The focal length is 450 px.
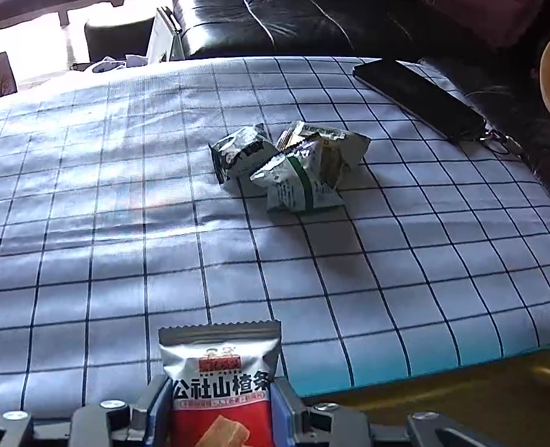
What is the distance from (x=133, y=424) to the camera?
0.094 meters

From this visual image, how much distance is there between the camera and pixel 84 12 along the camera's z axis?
248.6 centimetres

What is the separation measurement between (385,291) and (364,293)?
0.016 m

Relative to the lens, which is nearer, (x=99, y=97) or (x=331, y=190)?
(x=331, y=190)

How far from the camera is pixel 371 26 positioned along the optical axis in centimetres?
143.4

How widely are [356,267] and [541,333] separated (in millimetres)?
162

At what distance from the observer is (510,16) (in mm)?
1469

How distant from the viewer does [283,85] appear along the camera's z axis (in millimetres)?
511

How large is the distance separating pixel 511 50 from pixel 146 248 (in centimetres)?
171.3

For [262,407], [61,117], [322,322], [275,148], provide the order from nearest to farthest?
[262,407]
[322,322]
[275,148]
[61,117]

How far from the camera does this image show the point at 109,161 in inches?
15.73

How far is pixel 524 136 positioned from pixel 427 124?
0.681 metres

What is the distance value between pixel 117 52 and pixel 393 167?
1612 mm

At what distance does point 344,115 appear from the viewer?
0.479 metres

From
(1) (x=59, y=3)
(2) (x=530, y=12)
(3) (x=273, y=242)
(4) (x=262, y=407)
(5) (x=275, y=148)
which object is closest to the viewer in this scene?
(4) (x=262, y=407)

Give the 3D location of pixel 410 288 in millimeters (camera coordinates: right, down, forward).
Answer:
(101, 46, 319)

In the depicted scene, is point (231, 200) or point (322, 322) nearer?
point (322, 322)

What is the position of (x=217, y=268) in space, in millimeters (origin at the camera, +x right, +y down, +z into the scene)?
(-41, 32, 316)

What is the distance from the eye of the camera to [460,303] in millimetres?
313

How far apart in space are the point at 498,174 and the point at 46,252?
1.438 ft

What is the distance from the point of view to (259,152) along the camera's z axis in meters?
0.384

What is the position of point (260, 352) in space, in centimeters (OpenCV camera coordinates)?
(-0.4, 4.2, 14.1)

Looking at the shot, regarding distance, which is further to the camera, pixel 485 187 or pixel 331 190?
pixel 485 187
